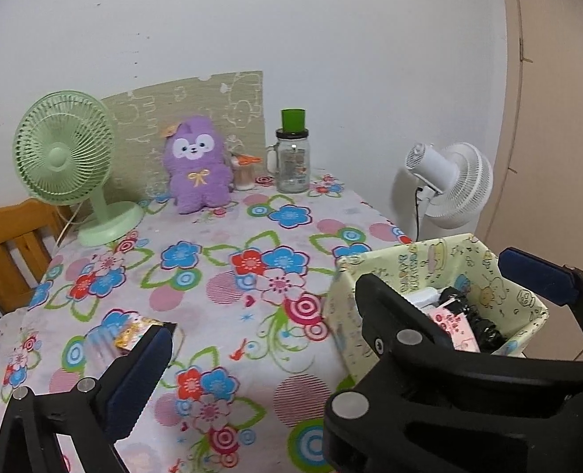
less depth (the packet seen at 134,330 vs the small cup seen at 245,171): The packet
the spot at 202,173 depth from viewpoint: 53.8 centimetres
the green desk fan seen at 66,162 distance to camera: 32.9 centimetres
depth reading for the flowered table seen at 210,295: 35.5 centimetres
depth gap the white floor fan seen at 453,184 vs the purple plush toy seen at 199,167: 16.9 centimetres
